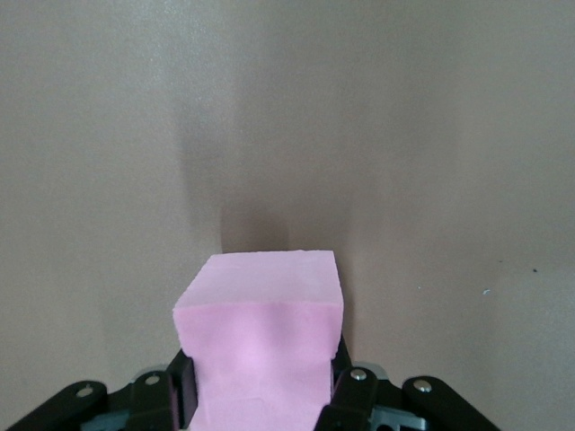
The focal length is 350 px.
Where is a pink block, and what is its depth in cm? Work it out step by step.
Position in the image: (258, 316)
Edge pixels: (180, 340), (338, 340)
Size in the image = 338 - 180 = 158 px
Real size ≈ 5.8 cm
Distance from the camera = focal length × real size / size in the image = 350 × 5.8 / 158 = 12.8 cm
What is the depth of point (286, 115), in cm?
18.1
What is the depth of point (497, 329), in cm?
20.5
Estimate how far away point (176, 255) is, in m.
0.191
